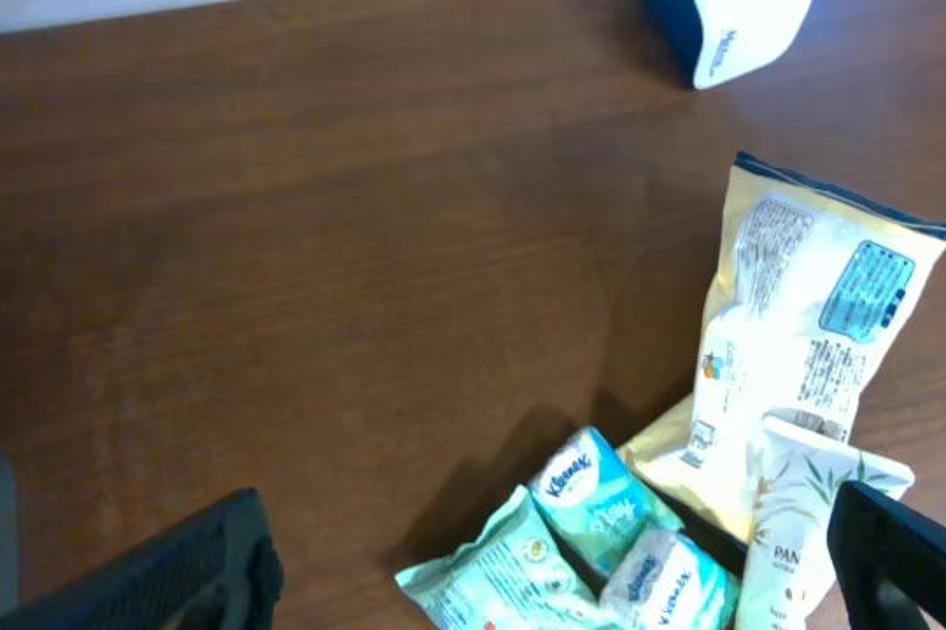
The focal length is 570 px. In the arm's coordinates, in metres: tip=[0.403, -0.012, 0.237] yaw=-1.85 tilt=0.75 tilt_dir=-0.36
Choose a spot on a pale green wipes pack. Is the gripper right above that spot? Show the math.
Pale green wipes pack: pixel (507, 585)
Spot straight below the gripper: (520, 497)
Error right in the picture ≈ -0.005 m
Error up in the picture ≈ -0.043 m
Picture right, in the arm's axes = (cos(yaw), sin(yaw)) = (cos(-1.85), sin(-1.85)) = (-0.276, -0.961)
Picture up, in the arm's axes = (-sin(yaw), cos(yaw)) = (0.961, -0.276)
Move = error right · picture right + error up · picture up = -0.005 · (-0.276, -0.961) + (-0.043) · (0.961, -0.276) = (-0.040, 0.017) m
New position = tip + move = (0.403, -0.012) + (-0.040, 0.017) = (0.363, 0.005) m
Distance to move = √((-0.040)² + 0.017²) = 0.043 m
Lined up (within 0.02 m)? 0.043 ≥ 0.02, so no
